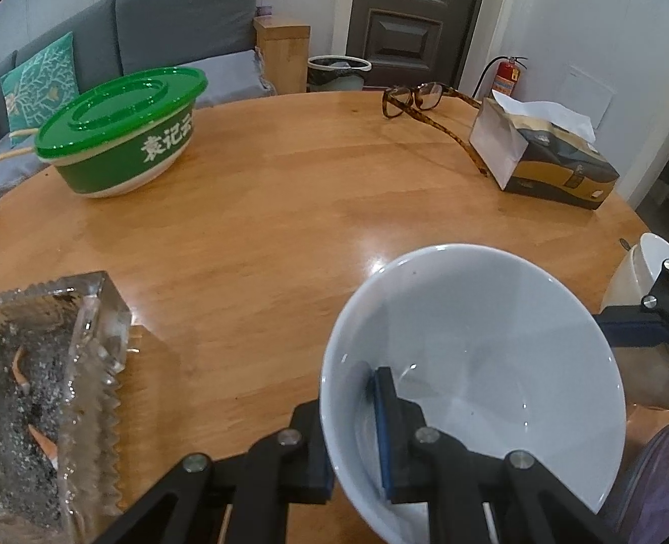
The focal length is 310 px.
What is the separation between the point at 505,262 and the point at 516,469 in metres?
0.081

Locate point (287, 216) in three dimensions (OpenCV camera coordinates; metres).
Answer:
(-0.032, -0.038, 0.207)

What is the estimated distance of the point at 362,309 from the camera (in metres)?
0.099

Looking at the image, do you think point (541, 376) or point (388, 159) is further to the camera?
point (388, 159)

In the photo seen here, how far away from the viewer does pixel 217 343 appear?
0.146m

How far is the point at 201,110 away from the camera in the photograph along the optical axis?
331mm

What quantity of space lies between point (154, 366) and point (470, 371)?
157 mm

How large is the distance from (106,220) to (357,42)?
1764 millimetres

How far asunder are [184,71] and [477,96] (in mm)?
1969

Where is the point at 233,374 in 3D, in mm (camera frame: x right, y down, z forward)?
(-49, 48, 137)

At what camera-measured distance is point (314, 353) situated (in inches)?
5.76

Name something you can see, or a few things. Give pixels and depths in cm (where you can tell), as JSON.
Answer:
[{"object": "large white bowl", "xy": [483, 359], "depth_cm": 12.8}, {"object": "green lidded bowl", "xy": [120, 126], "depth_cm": 16.0}, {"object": "round wooden table", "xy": [281, 218], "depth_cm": 20.6}, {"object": "grey sofa", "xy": [156, 41]}, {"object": "tissue box", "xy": [544, 162], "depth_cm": 21.6}, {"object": "glass ashtray", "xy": [30, 388]}]

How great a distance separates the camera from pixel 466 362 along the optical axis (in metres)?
0.130

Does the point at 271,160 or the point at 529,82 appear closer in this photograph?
the point at 271,160

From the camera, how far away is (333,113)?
0.326 m

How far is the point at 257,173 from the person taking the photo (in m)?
0.239

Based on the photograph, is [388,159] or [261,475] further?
[388,159]

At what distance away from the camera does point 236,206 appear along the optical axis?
0.694 feet
